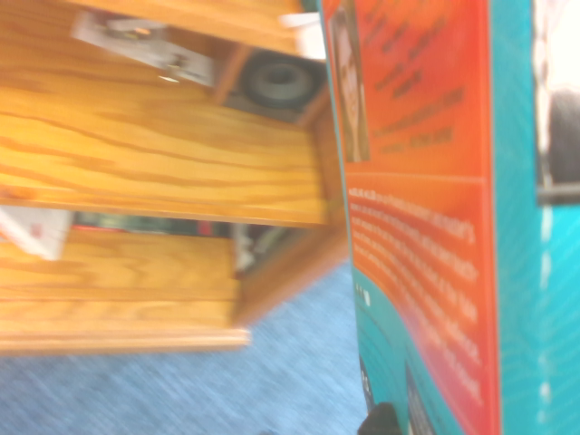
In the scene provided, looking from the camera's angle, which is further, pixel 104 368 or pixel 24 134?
pixel 104 368

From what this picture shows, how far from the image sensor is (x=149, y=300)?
39.49 inches

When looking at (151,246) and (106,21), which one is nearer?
(106,21)

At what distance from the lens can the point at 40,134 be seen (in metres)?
0.650

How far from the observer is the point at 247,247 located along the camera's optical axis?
3.419 ft

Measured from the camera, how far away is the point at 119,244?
101.4 cm

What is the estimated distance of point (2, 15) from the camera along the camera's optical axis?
2.259 feet

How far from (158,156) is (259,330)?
0.568 m

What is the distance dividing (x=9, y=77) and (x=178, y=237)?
1.550 ft

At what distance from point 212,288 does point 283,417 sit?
300 mm

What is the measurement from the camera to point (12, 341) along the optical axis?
0.901 meters

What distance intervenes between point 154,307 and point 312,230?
36.5 centimetres

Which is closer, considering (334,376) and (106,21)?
(106,21)

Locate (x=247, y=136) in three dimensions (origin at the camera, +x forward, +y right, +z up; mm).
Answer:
(783, -62, 108)

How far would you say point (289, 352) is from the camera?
3.833 ft

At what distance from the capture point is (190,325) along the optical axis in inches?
40.30

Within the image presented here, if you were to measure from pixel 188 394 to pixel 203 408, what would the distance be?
1.55 inches

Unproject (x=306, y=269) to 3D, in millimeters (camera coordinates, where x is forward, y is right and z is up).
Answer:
(828, 23, -87)

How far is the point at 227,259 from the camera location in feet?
3.597

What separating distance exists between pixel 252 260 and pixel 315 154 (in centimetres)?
28.4

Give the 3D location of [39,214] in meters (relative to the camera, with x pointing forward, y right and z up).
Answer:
(0.884, -0.402, -0.003)
